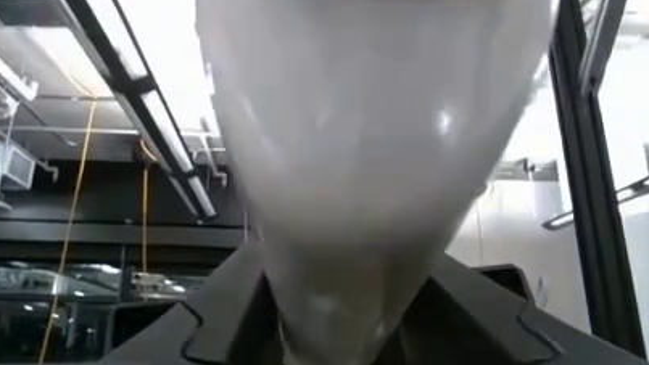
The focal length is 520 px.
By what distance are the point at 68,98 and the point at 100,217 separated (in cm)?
137.3

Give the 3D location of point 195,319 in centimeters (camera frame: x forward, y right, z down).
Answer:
(6.8, -1.7, 1.8)

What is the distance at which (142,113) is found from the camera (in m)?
2.42

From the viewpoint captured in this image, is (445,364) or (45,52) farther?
(45,52)

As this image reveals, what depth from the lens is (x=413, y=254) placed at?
0.206ft

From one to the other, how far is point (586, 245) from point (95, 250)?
4.94 meters

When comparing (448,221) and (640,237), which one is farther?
(640,237)

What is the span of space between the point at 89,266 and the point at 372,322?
5229mm

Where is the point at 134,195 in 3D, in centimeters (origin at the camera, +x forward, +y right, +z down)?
(503.4, -187.6, 12.7)

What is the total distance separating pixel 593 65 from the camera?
1.968 ft

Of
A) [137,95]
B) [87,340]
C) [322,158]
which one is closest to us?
[322,158]

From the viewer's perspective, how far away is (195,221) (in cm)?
501.1

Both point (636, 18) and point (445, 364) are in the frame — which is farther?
point (636, 18)

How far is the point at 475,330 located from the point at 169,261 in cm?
508.1

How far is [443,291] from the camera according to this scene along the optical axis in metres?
0.08

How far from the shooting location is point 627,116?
3539mm

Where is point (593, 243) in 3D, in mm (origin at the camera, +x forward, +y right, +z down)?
(551, 275, 63)

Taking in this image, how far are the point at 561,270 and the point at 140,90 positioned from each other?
3822 millimetres

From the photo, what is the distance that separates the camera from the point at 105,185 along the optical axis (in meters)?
5.04

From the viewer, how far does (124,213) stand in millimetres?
4972

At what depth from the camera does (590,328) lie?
1.769 feet

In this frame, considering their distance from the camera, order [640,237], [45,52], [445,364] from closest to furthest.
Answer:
[445,364] → [45,52] → [640,237]
